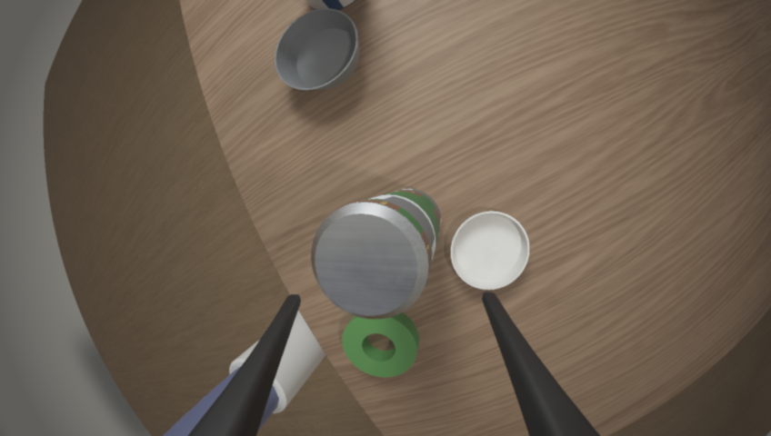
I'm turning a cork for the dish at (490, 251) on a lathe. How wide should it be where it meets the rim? 0.062 meters.
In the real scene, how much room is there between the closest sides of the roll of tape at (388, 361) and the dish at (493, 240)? 0.065 meters.
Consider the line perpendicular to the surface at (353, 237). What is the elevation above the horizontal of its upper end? 90°.
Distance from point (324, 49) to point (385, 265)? 0.225 meters.
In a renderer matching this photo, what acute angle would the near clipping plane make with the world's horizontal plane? 15°.
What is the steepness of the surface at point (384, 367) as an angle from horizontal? 0°.
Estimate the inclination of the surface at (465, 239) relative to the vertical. 90°.
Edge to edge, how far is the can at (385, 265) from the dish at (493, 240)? 0.012 meters.
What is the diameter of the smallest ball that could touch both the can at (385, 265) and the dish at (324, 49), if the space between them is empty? 0.104 meters.
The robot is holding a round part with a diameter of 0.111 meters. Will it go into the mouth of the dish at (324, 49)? No.
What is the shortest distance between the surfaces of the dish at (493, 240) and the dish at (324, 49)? 0.154 meters.
